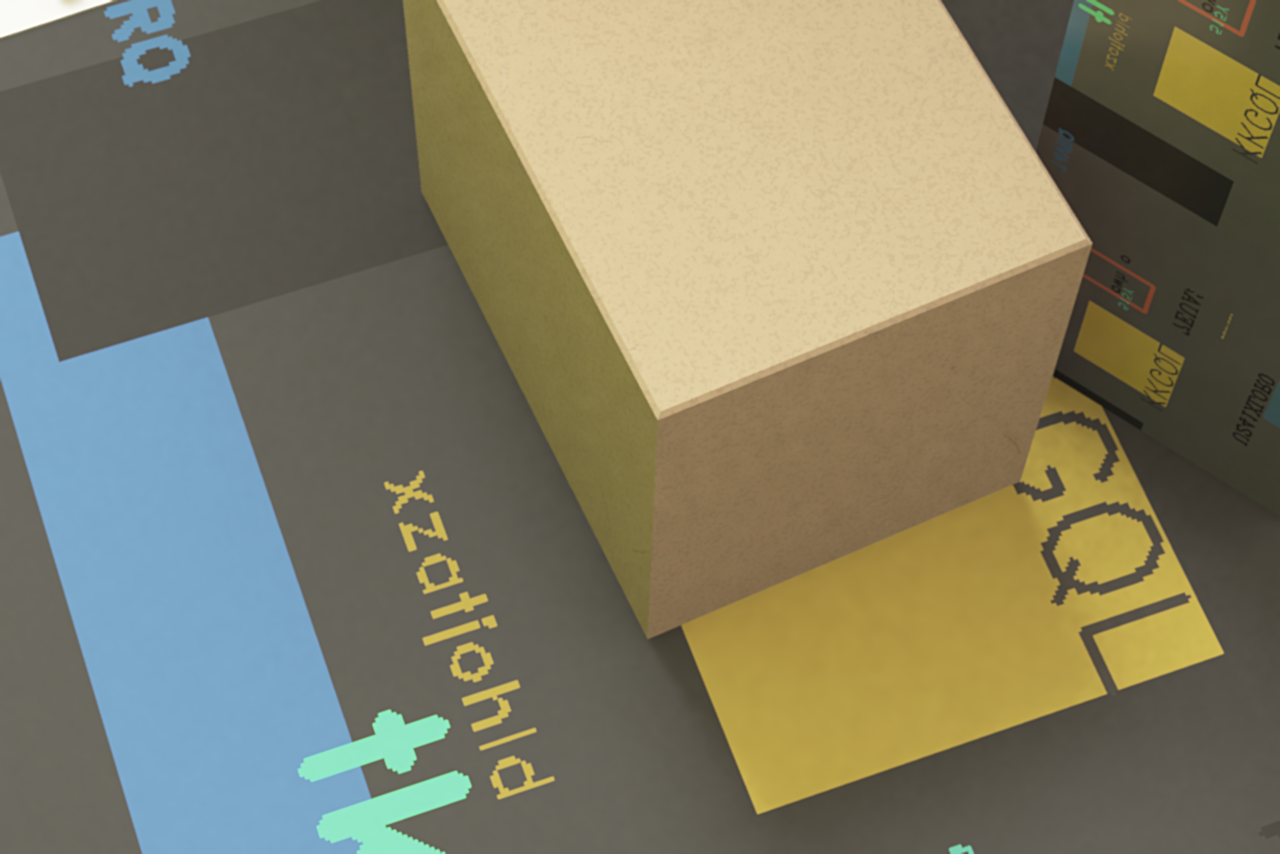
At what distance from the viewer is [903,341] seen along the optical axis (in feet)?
1.436

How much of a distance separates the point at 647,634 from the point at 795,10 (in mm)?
112

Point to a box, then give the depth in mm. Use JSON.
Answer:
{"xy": [747, 268], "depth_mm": 434}

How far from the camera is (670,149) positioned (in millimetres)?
444

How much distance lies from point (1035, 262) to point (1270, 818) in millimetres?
113

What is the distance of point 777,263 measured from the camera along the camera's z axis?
43.5 centimetres

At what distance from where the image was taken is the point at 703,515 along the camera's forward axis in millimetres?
461

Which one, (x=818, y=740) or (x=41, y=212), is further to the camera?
(x=41, y=212)

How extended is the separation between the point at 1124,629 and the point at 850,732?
5.3 centimetres

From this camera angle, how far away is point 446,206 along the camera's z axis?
51.9 centimetres

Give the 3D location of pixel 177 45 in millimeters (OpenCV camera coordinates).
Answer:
(-90, -74, 553)

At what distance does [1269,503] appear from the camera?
19.98 inches

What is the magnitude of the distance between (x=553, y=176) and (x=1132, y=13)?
9.1 centimetres

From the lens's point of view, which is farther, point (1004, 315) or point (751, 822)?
point (751, 822)

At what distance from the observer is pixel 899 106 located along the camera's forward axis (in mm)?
448

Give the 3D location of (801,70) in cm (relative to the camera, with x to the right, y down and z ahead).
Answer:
(2.6, -5.6, 45.1)

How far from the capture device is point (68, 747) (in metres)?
0.486

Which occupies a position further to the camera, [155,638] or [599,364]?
[155,638]
